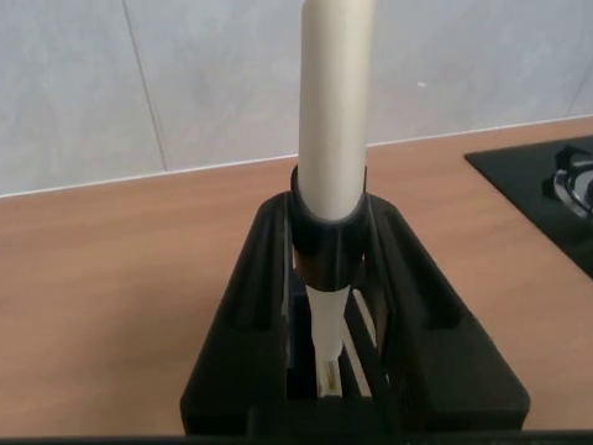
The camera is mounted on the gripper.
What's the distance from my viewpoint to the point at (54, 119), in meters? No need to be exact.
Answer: 0.60 m
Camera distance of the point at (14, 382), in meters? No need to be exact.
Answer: 0.39 m
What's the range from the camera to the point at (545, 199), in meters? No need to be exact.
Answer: 0.65 m
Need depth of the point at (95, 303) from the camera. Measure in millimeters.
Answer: 464 mm
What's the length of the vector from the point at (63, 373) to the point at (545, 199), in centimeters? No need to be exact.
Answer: 72 cm
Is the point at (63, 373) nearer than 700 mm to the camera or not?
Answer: yes
